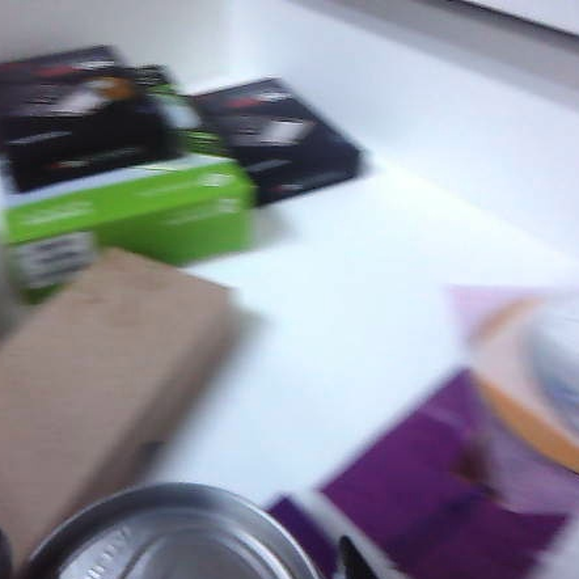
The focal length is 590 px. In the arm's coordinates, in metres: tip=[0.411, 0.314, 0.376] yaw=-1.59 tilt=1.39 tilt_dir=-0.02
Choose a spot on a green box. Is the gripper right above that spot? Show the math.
Green box: pixel (180, 210)
Where the gripper would land: below the image
Error right in the image ≈ -0.023 m
Error up in the image ≈ 0.239 m
Image right, in the arm's axes = (cos(yaw), sin(yaw)) = (cos(-1.59), sin(-1.59)) = (-0.019, -1.000)
Image up, in the arm's axes = (-sin(yaw), cos(yaw)) = (1.000, -0.019)
Move = error right × image right + error up × image up = -0.023 × (-0.019, -1.000) + 0.239 × (1.000, -0.019) = (0.239, 0.018) m
Goal = tip + move = (0.411, 0.314) + (0.239, 0.018) = (0.650, 0.332) m
Distance to move = √(0.239² + 0.018²) = 0.240 m
Lined up (within 0.02 m)? 0.240 ≥ 0.02, so no
